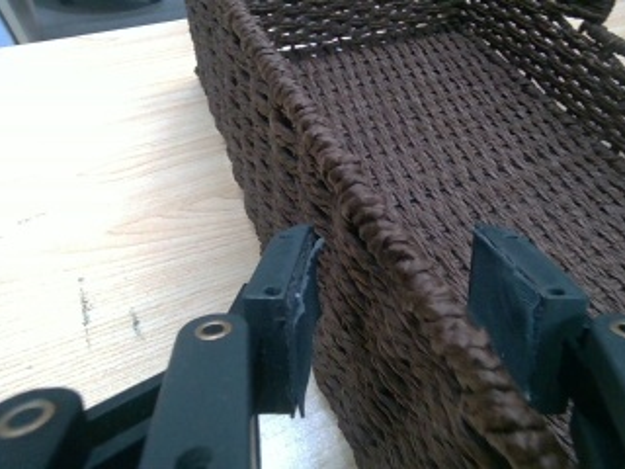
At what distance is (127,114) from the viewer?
316 millimetres

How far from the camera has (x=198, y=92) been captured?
33.6 cm

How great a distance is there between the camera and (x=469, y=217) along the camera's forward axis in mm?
235

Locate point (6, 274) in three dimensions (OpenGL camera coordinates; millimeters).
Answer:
(-155, -20, -229)

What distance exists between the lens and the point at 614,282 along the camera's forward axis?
20.8cm

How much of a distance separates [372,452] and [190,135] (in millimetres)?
239

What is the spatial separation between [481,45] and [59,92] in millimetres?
332

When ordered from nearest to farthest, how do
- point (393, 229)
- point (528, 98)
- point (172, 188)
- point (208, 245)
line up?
point (393, 229) → point (208, 245) → point (172, 188) → point (528, 98)

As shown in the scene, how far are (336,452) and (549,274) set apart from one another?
0.132m

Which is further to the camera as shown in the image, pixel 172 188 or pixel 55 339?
pixel 172 188

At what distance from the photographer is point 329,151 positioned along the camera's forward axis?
10.0 centimetres

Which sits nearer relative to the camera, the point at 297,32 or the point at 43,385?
the point at 43,385

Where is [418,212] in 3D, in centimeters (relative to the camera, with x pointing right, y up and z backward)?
(6.1, 1.3, -23.8)

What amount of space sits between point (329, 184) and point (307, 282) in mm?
25

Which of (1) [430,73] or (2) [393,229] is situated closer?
(2) [393,229]

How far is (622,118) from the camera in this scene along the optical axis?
0.246 meters

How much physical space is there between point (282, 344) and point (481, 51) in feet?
1.129

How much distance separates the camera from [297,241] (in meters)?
0.097

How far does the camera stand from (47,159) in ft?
0.933

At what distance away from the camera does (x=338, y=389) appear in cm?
16.4

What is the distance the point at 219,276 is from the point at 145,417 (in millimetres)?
160

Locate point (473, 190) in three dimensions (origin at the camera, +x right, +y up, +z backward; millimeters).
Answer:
(98, 27, -249)

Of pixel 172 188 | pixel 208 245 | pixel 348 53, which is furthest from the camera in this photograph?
pixel 348 53
